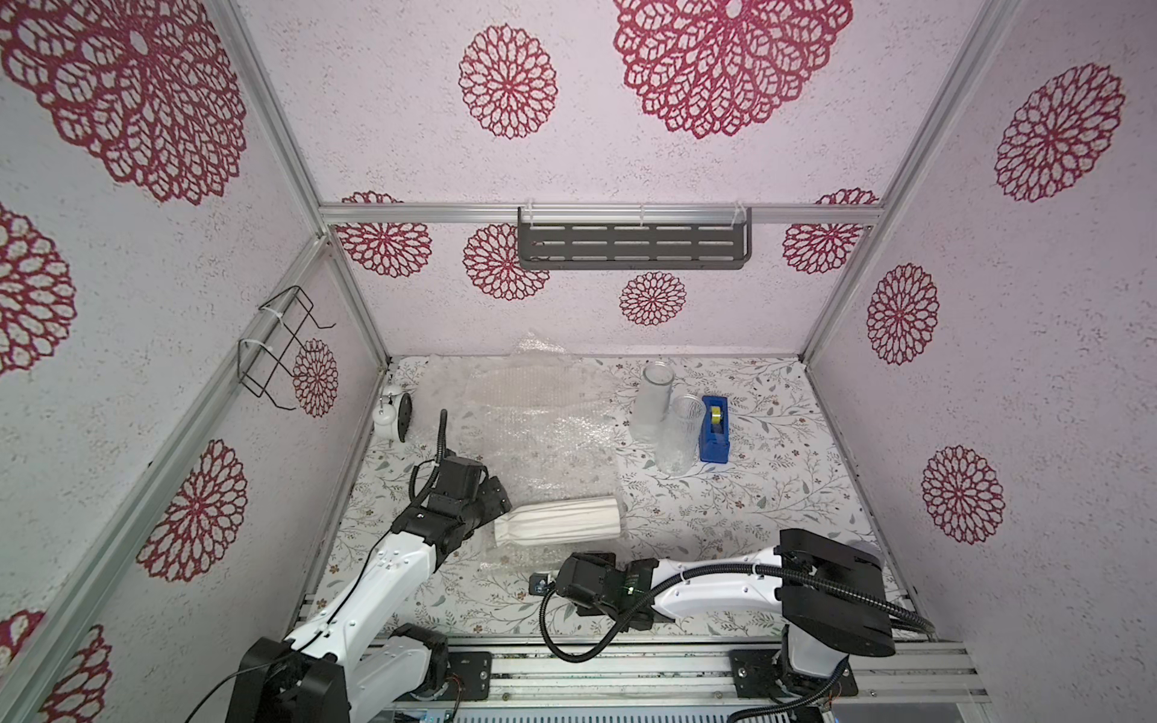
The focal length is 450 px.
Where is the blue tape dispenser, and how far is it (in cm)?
(714, 444), 98.1 cm
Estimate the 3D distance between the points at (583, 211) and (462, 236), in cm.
28.0
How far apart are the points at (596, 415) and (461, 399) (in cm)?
35.2
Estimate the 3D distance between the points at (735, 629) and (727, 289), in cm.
76.7
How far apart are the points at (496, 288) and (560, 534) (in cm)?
61.8
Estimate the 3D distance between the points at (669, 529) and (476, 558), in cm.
39.5
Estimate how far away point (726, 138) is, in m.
0.852
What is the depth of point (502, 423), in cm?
105.3
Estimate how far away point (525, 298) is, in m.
1.143
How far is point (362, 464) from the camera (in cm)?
103.6
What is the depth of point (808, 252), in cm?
104.8
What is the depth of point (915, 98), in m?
0.803
